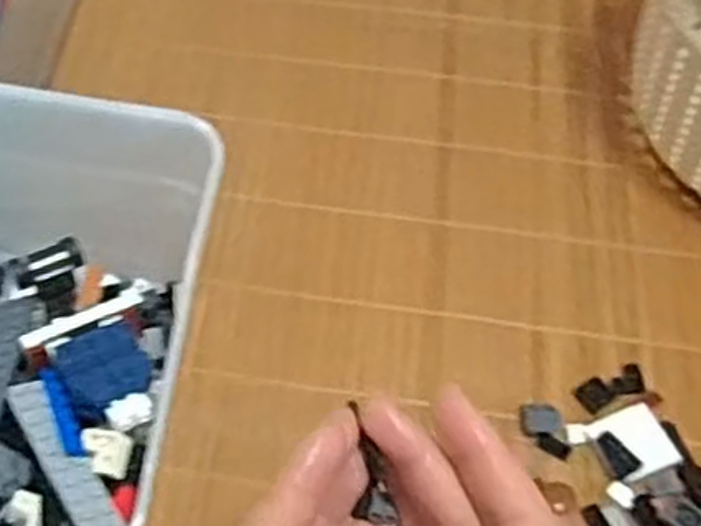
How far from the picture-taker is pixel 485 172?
0.623 metres

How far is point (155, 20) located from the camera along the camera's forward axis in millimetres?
669

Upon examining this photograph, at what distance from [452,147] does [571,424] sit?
19.0 centimetres

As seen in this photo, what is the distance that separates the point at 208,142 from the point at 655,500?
0.866 ft

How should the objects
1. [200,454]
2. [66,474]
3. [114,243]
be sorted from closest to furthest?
[66,474] → [200,454] → [114,243]

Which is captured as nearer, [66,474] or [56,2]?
[66,474]

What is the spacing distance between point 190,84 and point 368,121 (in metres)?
0.111

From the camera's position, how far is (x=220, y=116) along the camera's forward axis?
2.040 ft

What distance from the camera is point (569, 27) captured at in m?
0.710

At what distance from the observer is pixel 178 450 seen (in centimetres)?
48.7

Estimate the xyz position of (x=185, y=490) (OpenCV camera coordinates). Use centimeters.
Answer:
(-7.7, 10.6, 47.8)

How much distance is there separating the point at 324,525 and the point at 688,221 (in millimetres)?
364

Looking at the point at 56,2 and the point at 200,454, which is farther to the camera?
the point at 56,2

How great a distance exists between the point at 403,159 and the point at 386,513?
0.322 m

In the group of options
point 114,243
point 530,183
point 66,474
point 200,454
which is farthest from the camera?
point 530,183

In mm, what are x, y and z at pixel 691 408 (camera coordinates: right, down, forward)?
(167, 72, 537)

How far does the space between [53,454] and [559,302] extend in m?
0.296

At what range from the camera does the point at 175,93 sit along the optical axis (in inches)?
24.52

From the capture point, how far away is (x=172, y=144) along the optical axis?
47.4cm

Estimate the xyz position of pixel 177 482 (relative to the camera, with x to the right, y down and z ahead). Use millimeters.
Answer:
(-81, 103, 478)

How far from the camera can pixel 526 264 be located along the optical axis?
58.4cm

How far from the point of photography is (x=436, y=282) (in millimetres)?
571

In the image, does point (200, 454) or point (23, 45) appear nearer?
point (200, 454)
